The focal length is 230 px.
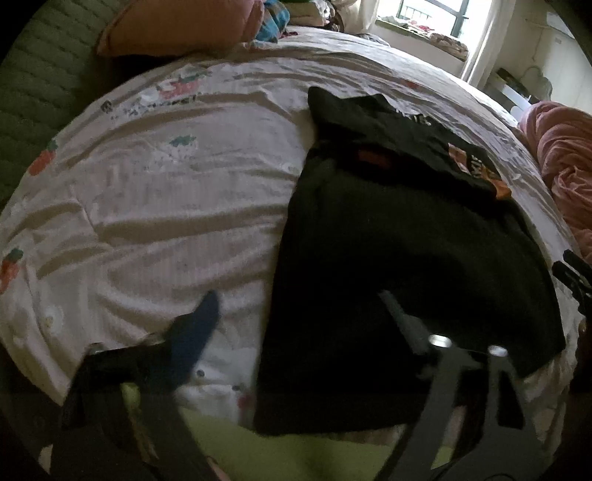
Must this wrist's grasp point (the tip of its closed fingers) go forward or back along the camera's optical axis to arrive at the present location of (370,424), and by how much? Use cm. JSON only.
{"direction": "back", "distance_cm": 3.0}

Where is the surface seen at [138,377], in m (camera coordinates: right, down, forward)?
(-0.054, 0.048, 0.053)

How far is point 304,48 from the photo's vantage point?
473mm

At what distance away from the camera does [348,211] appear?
0.183 m

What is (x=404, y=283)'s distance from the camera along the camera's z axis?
0.156m

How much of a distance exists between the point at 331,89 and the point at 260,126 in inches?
8.28

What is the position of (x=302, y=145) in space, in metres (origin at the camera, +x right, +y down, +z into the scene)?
(0.008, -0.112, 0.266)

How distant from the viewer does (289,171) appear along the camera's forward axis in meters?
0.232

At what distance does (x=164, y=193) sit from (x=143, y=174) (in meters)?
0.051

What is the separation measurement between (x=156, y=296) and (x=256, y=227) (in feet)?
0.309

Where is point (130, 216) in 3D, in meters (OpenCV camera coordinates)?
(-0.147, -0.018, 0.165)

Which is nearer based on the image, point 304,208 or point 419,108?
point 304,208

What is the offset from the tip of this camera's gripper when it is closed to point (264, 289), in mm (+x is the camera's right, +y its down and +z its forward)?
(-21, 2, 23)

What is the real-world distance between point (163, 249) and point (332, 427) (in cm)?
17.0

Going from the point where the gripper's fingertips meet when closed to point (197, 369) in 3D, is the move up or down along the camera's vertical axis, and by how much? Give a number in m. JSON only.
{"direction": "down", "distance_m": 0.047}

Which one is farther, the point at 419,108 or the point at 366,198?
the point at 419,108

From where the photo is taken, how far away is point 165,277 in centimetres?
14.2

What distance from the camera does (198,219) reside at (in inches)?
6.79

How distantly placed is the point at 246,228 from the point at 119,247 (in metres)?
0.111

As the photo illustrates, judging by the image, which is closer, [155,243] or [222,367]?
[222,367]

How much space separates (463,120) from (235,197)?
65.9 centimetres

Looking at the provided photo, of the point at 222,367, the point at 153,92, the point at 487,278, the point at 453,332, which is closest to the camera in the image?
the point at 222,367

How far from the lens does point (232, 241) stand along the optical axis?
17.0cm

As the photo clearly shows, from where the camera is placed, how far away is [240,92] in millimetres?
318

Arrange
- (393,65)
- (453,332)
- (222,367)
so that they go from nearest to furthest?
(222,367) → (453,332) → (393,65)

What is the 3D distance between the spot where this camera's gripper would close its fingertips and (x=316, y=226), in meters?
0.060

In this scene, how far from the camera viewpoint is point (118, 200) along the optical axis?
180mm
